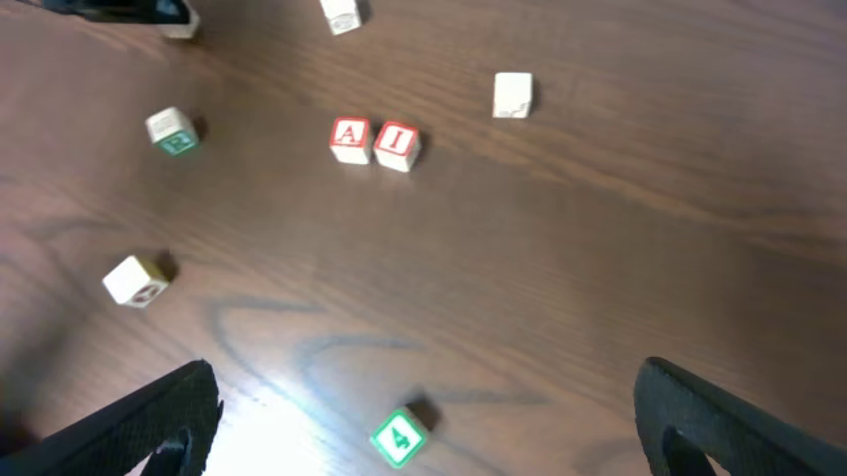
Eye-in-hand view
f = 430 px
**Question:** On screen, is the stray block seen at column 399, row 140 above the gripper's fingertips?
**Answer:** Yes

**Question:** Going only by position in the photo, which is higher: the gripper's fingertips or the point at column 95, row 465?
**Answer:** The gripper's fingertips

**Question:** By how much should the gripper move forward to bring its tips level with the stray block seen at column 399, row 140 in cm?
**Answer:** Approximately 30.4 centimetres

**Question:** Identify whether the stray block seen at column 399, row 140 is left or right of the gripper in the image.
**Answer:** Left

